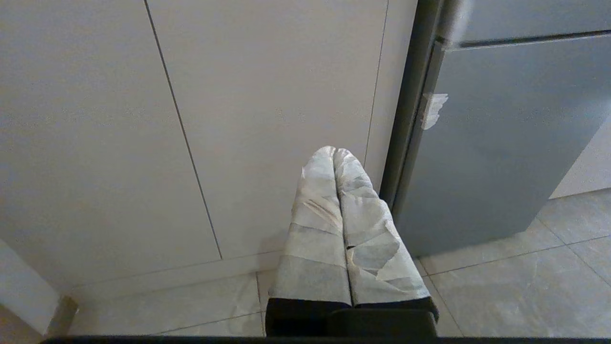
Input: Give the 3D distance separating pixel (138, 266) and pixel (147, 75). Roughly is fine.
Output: 0.63 m
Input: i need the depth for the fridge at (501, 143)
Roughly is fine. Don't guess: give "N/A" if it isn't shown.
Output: 0.83 m
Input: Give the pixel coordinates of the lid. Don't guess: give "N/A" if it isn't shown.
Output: N/A
